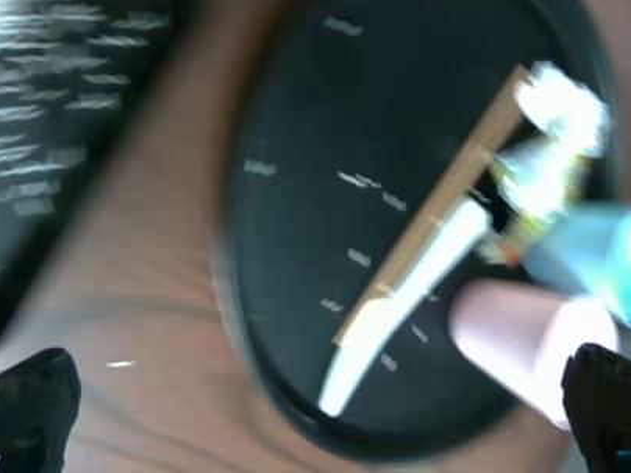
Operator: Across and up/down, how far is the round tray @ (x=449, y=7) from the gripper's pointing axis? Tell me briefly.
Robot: You'd move 8.3 centimeters right and 3.6 centimeters up.
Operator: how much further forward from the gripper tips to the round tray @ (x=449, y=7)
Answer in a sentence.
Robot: The approach depth from the fingertips to the round tray @ (x=449, y=7) is about 28.0 centimeters.
